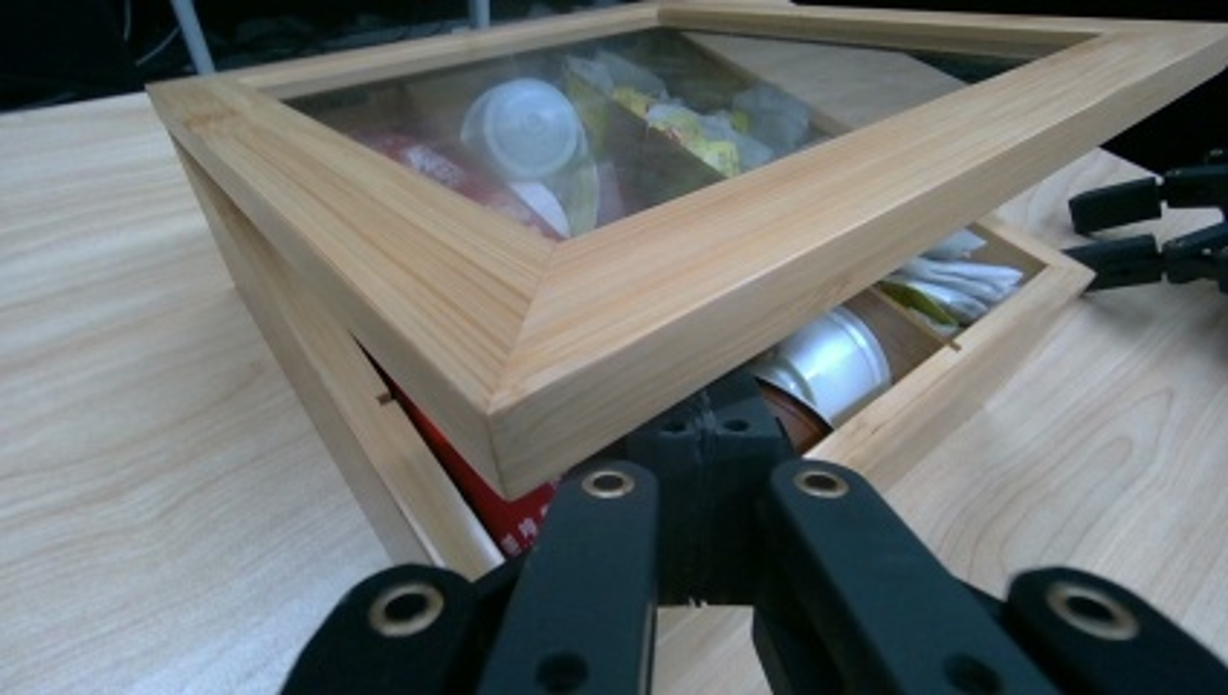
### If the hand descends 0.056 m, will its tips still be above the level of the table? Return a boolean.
true

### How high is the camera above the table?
The camera is 0.195 m above the table.

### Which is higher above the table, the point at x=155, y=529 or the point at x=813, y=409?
Of the point at x=155, y=529 and the point at x=813, y=409, the point at x=813, y=409 is higher.

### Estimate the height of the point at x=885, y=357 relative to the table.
The point at x=885, y=357 is 0.061 m above the table.

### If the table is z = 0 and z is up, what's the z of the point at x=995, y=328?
Measured up from the table, the point at x=995, y=328 is at 0.075 m.

